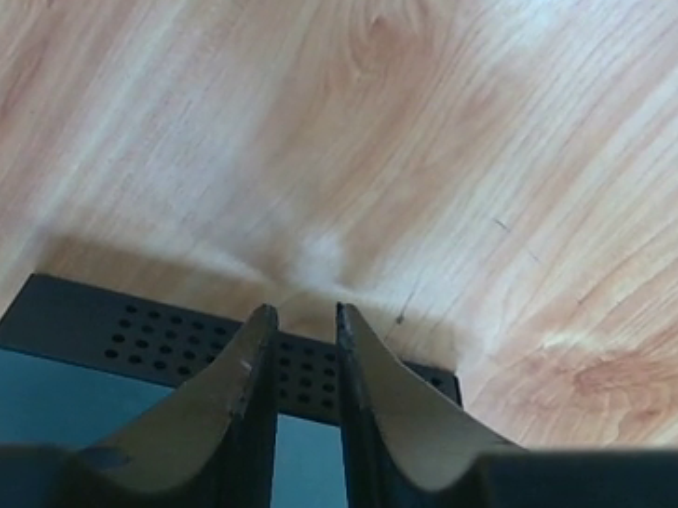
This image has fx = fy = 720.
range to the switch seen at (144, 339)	5.9 inches
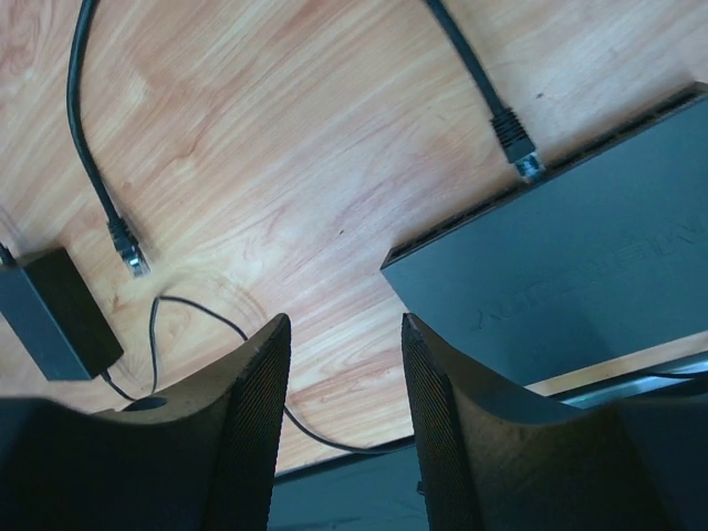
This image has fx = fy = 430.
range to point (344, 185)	9.5 inches
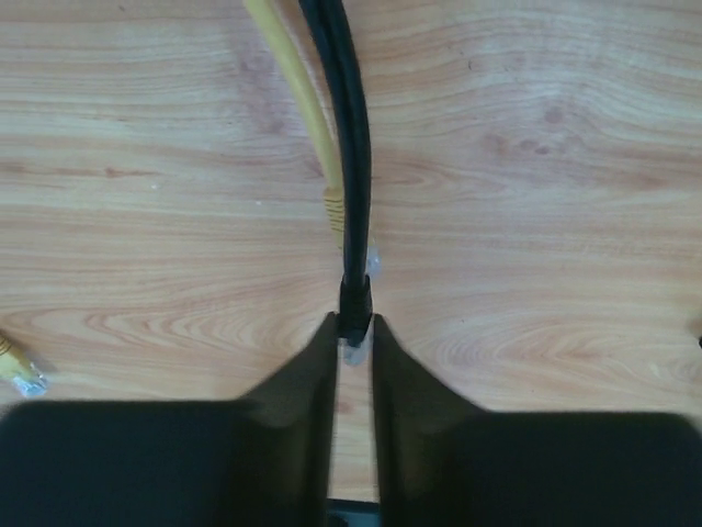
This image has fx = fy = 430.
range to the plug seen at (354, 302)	5.1 inches
